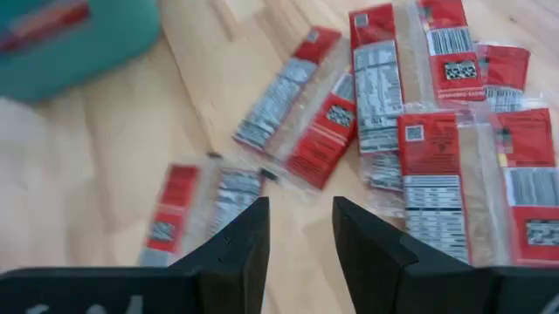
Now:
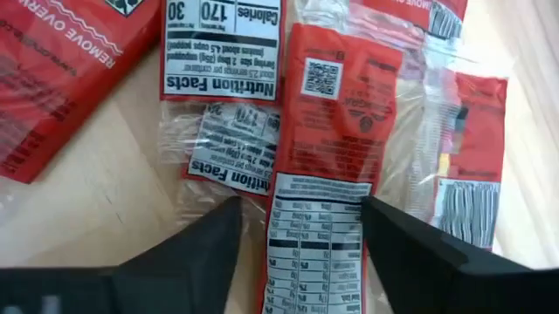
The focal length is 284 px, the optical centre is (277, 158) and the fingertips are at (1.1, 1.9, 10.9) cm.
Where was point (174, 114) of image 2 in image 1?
[365, 161]
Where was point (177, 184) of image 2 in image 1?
[370, 191]
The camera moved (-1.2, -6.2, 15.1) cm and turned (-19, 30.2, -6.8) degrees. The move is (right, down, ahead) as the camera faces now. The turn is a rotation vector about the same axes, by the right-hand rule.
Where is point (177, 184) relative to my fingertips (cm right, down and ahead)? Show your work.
Match in image 1: (370, 191)
Lens distortion: small
Without the rotation = (370, 191) rotated by (19, -30.2, 6.8) degrees = (217, 96)
Shift in y = 96 - 184 = -88 px
Pixels from centre = 96 - 158 = -62 px
Depth = (focal length * move down - pixels from centre * move ahead) / shift = (284 * (-6.2) - (-62) * 15.1) / (-88) = (-1760.8 - (-936.2)) / (-88) = -824.6 / (-88) = 9.4 cm
Right of the camera = (x - centre x) * depth / focal length = (177 - 277) * 9.4 / 284 = -3.3 cm
Down from the camera = (y - centre y) * depth / focal length = (184 - 158) * 9.4 / 284 = 0.9 cm
From the fingertips = (right, down, depth) - fingertips = (-3.3, 0.9, 9.4) - (1.1, 1.9, 10.9) = (-4.4, -1.0, -1.5) cm
Between the fingers? maybe
